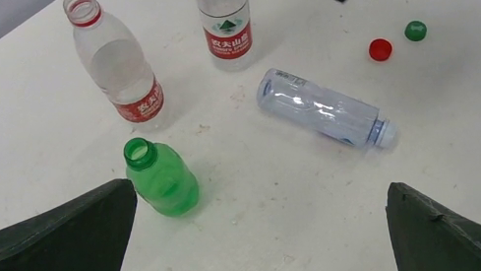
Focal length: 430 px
So, are my fingers currently right of the red-lettered label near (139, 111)? Return a boolean.
Answer:
true
What camera-frame translation would place the red-lettered label near (139, 111) exactly where the smooth green bottle near (158, 174) is (left/right, up/down, forward/back)? I need it in inches. Positive means left and down and forward.
Answer:
(-2.0, 2.7, -3.8)
